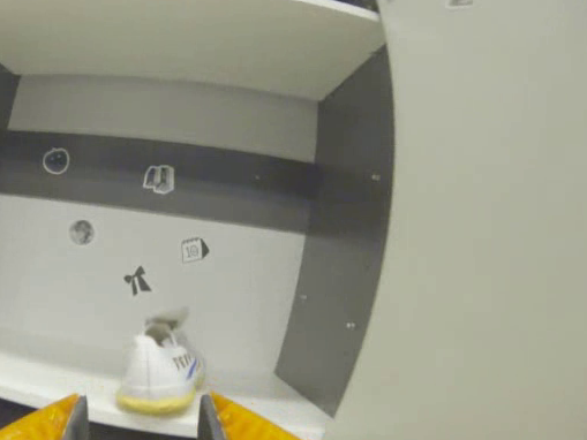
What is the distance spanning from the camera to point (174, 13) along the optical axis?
1.106ft

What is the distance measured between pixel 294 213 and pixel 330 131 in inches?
5.74

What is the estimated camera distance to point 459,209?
212mm

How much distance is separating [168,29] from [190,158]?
219 millimetres

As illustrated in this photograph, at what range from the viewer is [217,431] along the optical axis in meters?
0.106

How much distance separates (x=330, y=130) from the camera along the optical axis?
50.9 cm

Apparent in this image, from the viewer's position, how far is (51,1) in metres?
0.275

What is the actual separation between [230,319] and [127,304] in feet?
0.515

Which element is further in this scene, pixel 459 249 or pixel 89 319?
pixel 89 319

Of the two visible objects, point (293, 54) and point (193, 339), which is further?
point (193, 339)

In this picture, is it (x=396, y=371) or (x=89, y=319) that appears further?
(x=89, y=319)

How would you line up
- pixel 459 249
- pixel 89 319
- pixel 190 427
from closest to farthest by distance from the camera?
1. pixel 459 249
2. pixel 190 427
3. pixel 89 319

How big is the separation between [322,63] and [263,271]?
0.338 meters

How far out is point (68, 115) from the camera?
0.476 metres

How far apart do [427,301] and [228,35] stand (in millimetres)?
373

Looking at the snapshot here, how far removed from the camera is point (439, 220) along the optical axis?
0.230 metres

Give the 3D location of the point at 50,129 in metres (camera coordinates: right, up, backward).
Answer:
(-0.357, 0.173, -0.467)

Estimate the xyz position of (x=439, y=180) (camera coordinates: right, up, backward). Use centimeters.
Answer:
(10.1, 3.1, -23.5)

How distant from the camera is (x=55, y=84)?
47.2 centimetres

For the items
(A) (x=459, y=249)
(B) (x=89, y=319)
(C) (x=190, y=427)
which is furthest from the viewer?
(B) (x=89, y=319)

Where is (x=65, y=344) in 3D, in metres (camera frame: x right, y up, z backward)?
(-0.318, -0.208, -0.430)

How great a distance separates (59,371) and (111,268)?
216 millimetres

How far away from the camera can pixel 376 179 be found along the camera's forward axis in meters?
0.351
